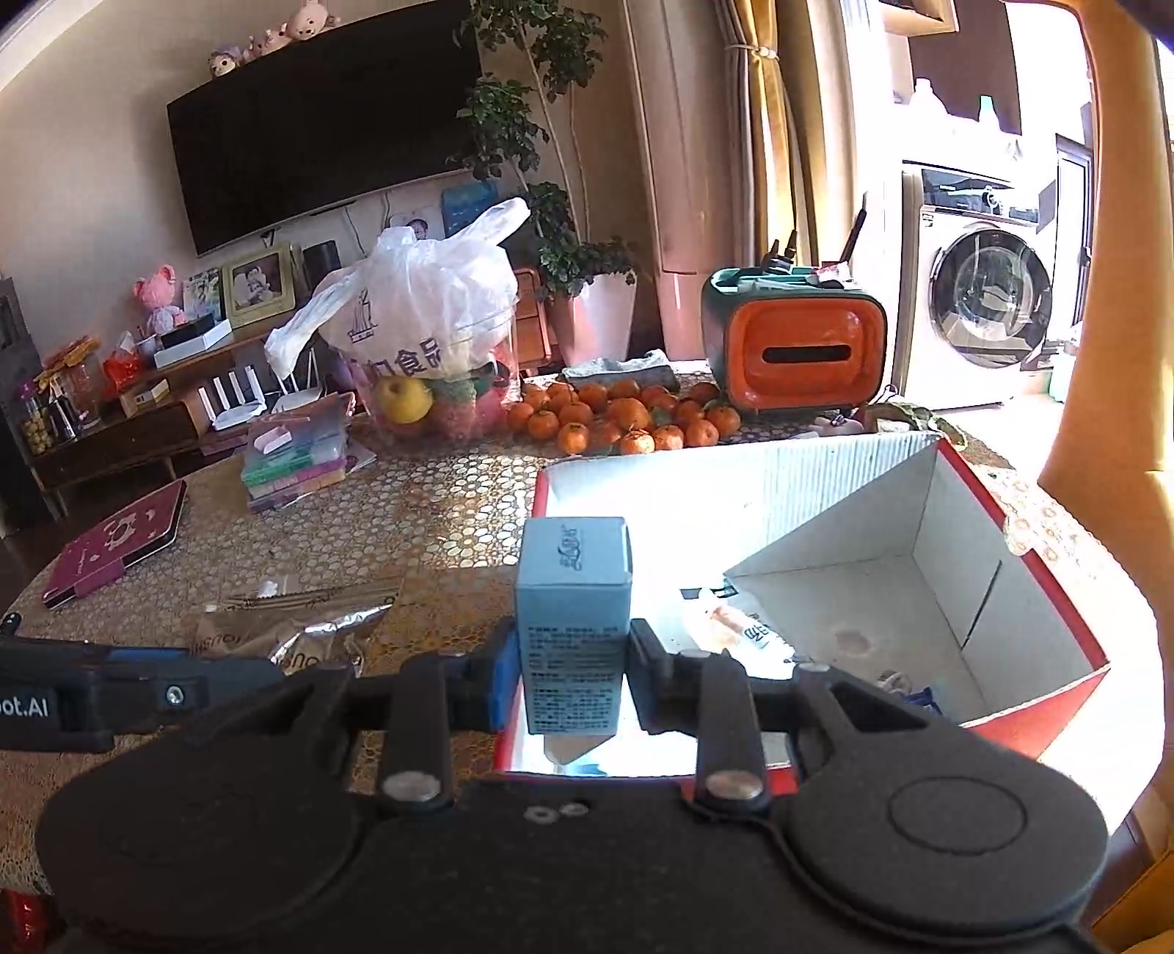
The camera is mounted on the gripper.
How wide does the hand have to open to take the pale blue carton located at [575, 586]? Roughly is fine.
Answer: 1 in
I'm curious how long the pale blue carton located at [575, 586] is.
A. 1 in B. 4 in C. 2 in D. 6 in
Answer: C. 2 in
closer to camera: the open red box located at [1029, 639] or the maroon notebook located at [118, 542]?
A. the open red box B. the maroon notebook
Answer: A. the open red box
